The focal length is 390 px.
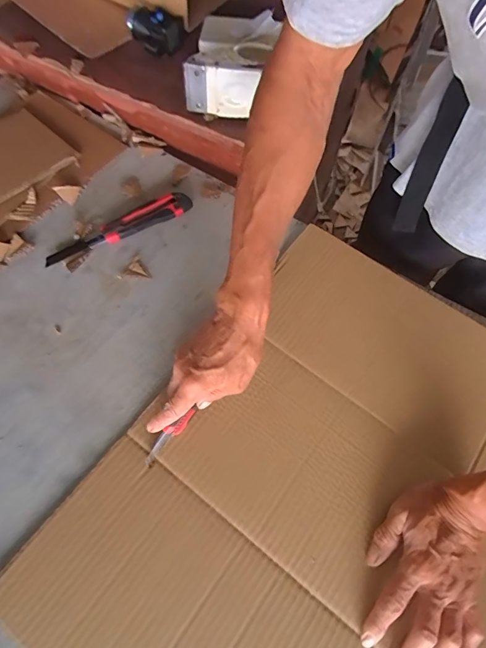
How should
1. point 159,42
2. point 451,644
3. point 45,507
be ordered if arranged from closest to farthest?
1. point 451,644
2. point 45,507
3. point 159,42

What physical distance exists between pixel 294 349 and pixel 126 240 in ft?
0.96

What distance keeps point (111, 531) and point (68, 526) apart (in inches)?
1.77

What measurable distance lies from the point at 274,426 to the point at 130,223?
358 millimetres

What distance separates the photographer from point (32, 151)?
69.9cm

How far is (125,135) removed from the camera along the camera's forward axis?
654 millimetres

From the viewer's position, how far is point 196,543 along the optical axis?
40.2cm

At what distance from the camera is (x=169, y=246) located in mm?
573

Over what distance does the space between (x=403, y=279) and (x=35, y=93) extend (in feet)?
2.35

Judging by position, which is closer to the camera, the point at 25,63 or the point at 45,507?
the point at 45,507

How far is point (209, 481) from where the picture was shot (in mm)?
431

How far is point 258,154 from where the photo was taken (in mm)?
373

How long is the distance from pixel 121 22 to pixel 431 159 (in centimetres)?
69.5

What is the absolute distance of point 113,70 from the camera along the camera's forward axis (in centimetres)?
63.2

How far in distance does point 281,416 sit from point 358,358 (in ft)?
0.45

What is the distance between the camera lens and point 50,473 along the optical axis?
43.0 centimetres

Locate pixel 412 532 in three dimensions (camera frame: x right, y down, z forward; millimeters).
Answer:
(170, 209, 388)

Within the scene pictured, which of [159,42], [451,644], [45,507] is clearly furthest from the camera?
[159,42]

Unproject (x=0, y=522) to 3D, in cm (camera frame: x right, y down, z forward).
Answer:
(-25.6, 21.0, 40.8)

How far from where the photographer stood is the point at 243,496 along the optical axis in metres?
0.43

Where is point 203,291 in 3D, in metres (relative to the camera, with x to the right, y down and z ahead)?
(-0.055, -0.045, 0.541)

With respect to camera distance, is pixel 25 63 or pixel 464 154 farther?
pixel 25 63

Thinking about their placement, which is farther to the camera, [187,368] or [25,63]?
[25,63]
